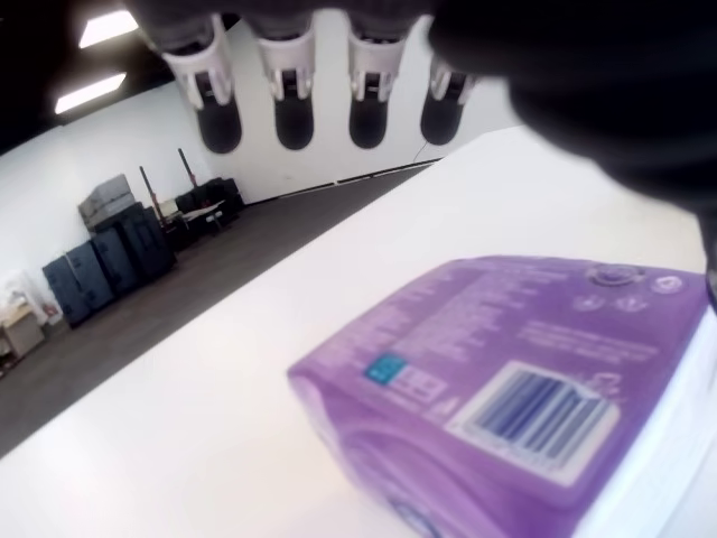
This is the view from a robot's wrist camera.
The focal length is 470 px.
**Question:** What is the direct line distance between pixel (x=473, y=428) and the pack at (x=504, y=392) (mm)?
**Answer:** That's roughly 11 millimeters.

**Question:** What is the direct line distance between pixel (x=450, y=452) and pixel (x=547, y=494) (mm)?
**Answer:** That's roughly 26 millimeters.

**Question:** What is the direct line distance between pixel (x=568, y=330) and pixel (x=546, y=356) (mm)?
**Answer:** That's roughly 10 millimeters.

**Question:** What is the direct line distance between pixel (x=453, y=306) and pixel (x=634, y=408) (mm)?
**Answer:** That's roughly 73 millimeters.

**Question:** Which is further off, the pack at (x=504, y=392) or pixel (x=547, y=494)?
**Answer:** Farther: the pack at (x=504, y=392)

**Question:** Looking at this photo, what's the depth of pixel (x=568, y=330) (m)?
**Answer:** It's roughly 0.104 meters from the lens.

